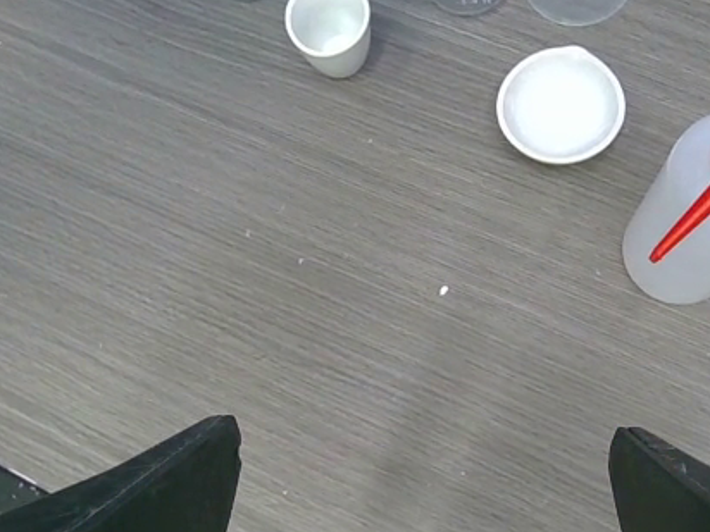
object width the white dish at (562,102) (cm): 6.2
estimated depth of the small white cup (cm): 36.0
